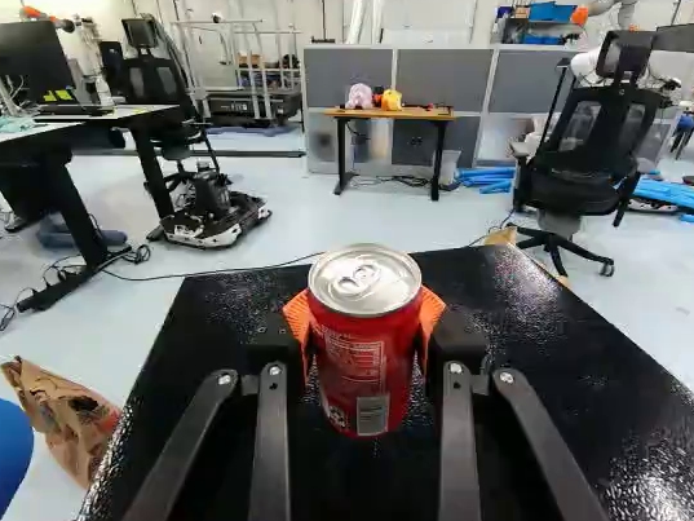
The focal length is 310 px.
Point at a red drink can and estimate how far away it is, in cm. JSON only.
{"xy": [363, 287], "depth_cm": 14.7}
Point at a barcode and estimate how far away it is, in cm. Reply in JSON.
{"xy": [371, 407], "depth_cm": 16.8}
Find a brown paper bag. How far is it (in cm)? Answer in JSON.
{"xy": [75, 418], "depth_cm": 74.2}
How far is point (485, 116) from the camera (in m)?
2.818
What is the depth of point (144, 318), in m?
1.430
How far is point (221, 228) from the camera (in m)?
1.943
